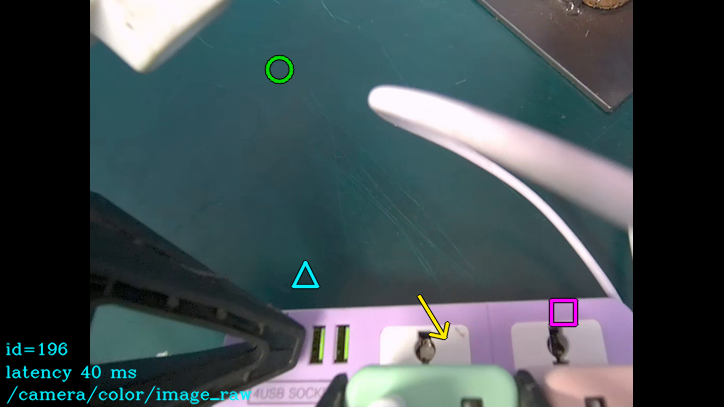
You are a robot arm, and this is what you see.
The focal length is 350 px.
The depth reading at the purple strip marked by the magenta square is 5.0 inches.
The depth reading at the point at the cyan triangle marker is 7.5 inches.
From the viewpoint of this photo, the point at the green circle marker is 9.9 inches away.
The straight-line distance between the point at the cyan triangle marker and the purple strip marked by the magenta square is 4.9 inches.
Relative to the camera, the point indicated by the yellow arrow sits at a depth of 5.3 inches.
